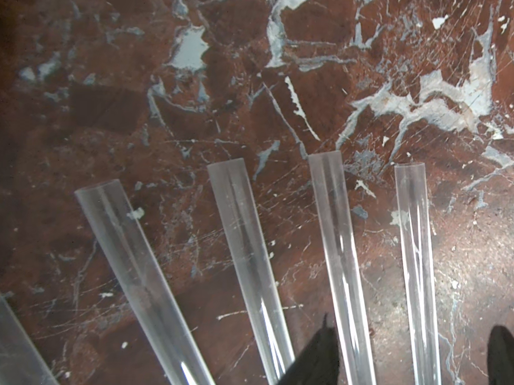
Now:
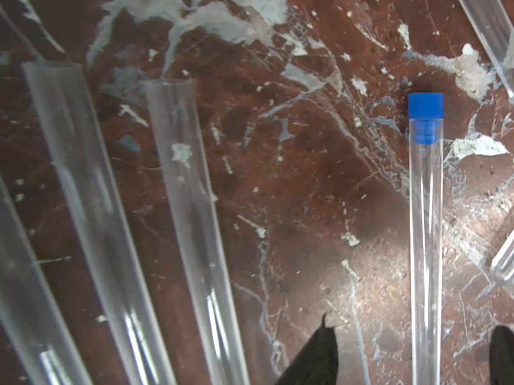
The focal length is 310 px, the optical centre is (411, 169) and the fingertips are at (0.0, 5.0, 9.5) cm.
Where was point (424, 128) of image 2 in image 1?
out of view
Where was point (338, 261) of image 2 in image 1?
out of view
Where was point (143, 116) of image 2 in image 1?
[372, 189]
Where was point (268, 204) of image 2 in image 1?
[462, 260]
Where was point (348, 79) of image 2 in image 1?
out of view
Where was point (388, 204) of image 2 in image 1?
out of view
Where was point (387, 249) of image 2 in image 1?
out of view
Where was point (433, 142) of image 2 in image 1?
out of view
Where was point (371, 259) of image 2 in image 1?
out of view
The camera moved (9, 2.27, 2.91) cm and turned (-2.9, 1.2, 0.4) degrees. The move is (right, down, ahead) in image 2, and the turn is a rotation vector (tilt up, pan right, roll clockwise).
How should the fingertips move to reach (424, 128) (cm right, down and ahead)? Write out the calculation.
In image 1: out of view, so can't triangulate
Depth by eye ≈ 13.1 cm
Right of the camera = (x - centre x) · depth / focal length = (424 - 411) · 13.1 / 310 = 0.5 cm
Down from the camera = (y - centre y) · depth / focal length = (128 - 169) · 13.1 / 310 = -1.7 cm
From the fingertips = (right, down, depth) - fingertips = (0.5, -1.7, 13.1) - (0.0, 5.0, 9.5) = (0.5, -6.7, 3.6) cm
Is that point where the fingertips would close? no
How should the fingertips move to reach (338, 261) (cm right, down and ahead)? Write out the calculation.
In image 1: out of view, so can't triangulate
Depth by eye ≈ 14.9 cm
Right of the camera ≈ -3.5 cm
Down from the camera ≈ 4.2 cm
From the fingertips = (right, down, depth) - fingertips = (-3.5, 4.2, 14.9) - (0.0, 5.0, 9.5) = (-3.5, -0.8, 5.4) cm
Is that point where the fingertips would close? no
